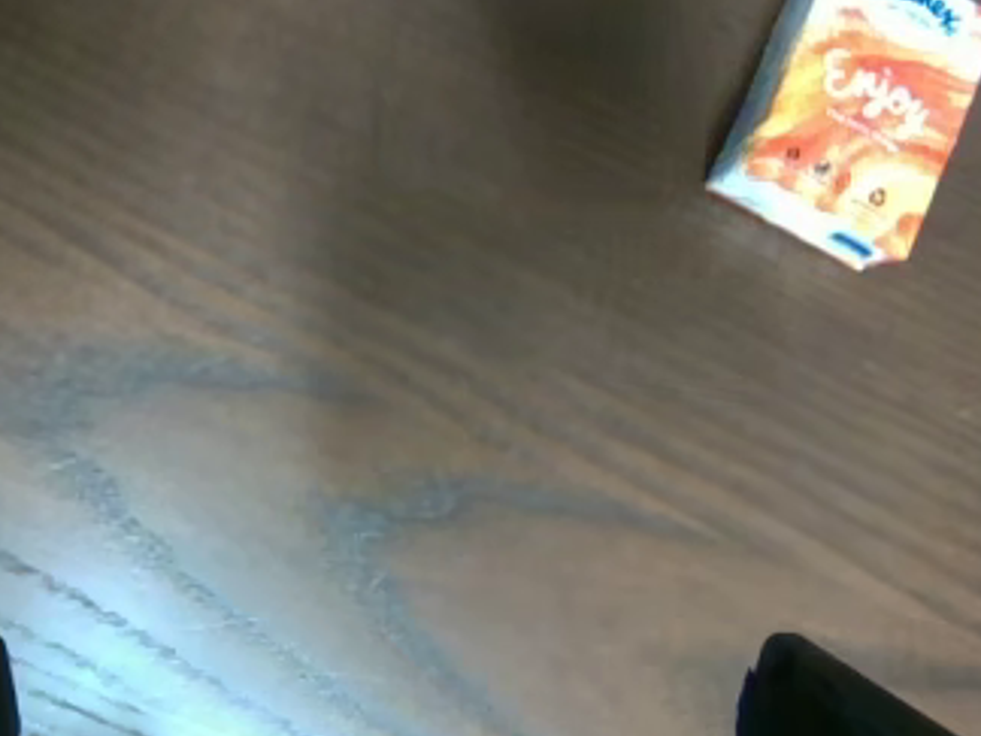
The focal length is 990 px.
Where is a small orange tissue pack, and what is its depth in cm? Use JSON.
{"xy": [840, 143], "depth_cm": 24.8}
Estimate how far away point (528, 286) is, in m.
0.271
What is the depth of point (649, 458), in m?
0.269
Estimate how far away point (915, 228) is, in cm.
25.1
